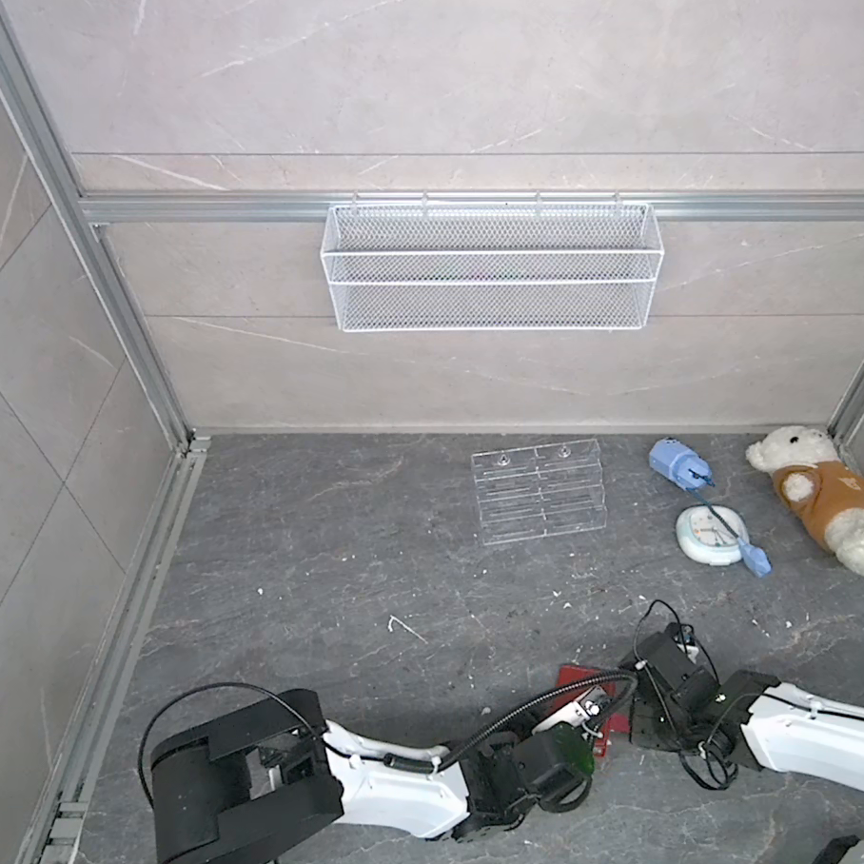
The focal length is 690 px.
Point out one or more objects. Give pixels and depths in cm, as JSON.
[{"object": "white wire mesh basket", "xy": [385, 279], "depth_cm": 95.6}, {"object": "blue plastic bottle", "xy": [682, 464], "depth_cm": 110.5}, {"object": "small blue brush", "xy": [755, 557], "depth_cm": 100.8}, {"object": "white teddy bear brown shirt", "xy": [853, 516], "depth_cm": 100.9}, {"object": "clear acrylic organizer", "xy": [548, 489], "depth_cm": 110.1}]
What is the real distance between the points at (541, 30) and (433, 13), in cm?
12.3
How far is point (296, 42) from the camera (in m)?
0.797
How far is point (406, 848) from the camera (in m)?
0.806
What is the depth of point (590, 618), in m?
0.998
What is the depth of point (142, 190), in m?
0.930
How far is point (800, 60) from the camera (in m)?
0.813
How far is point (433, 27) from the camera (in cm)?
78.1
